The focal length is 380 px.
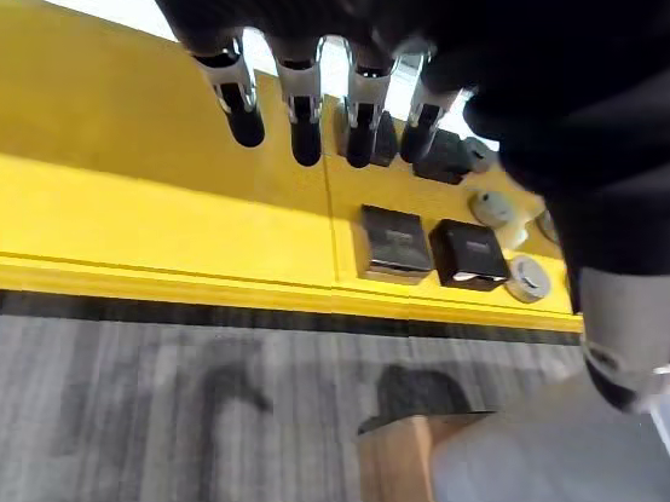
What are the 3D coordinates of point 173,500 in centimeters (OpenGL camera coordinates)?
(-20.1, -31.1, -45.6)

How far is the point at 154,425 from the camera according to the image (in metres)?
0.49

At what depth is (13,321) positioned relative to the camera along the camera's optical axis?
480mm

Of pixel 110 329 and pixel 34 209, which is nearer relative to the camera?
pixel 34 209

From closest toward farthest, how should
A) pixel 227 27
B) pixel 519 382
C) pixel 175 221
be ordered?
pixel 227 27, pixel 175 221, pixel 519 382

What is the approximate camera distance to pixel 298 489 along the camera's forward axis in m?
0.52

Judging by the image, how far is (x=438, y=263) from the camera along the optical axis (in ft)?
1.63

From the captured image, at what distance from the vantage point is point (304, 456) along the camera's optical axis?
540 mm

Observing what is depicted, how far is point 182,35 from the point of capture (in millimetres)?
75

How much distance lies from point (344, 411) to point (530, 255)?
38.8 centimetres

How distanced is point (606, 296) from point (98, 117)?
482mm

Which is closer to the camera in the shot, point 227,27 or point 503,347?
point 227,27

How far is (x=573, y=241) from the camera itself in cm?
6.9

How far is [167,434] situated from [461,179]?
567 mm

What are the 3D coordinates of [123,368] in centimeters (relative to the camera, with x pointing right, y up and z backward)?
(-28.6, -16.0, -50.7)

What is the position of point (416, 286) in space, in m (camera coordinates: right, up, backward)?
(0.102, -0.044, -0.464)

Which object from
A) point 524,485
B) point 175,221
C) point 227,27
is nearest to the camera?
point 227,27

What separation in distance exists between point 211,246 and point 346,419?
37.2 centimetres

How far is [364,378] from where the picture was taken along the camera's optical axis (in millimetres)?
641

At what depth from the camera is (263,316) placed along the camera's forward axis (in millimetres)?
631

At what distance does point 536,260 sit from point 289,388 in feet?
1.44

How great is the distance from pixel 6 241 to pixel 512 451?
447 millimetres

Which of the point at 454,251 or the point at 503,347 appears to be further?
the point at 503,347
